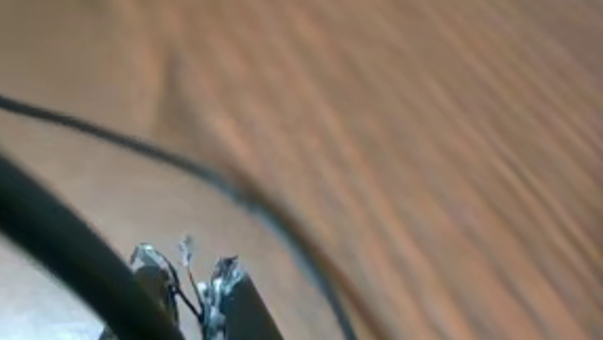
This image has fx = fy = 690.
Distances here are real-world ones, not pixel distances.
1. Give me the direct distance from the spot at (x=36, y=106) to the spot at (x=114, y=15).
roughly 0.054 m
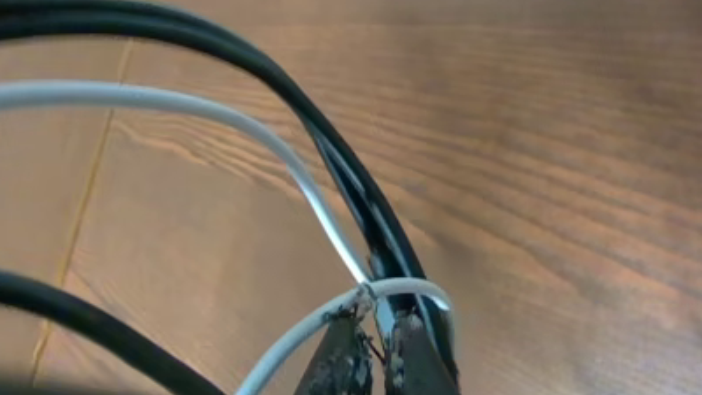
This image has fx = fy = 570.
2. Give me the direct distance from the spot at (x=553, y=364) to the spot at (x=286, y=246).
roughly 0.228 m
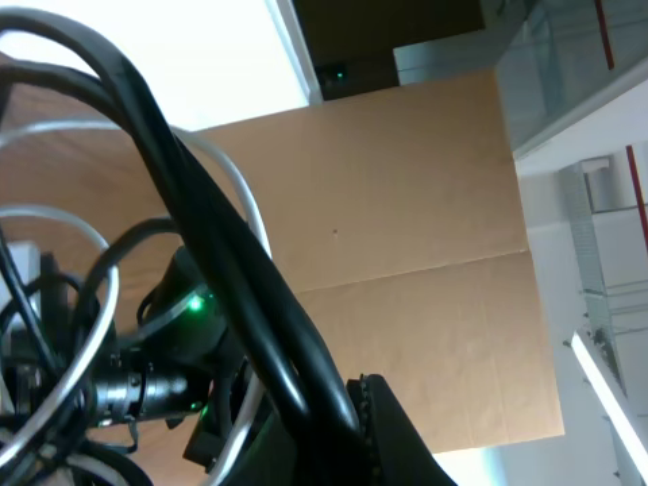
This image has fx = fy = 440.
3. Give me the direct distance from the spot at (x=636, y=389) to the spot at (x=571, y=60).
roughly 2.358 m
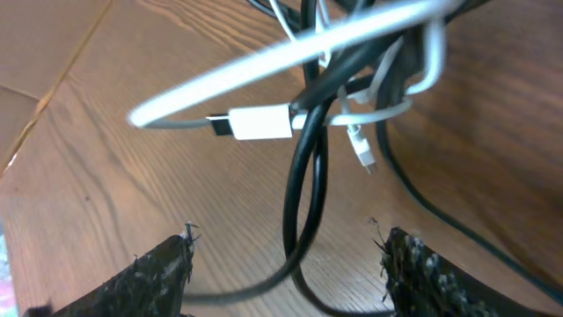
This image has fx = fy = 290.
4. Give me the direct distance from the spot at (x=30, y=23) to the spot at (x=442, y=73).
roughly 0.633 m
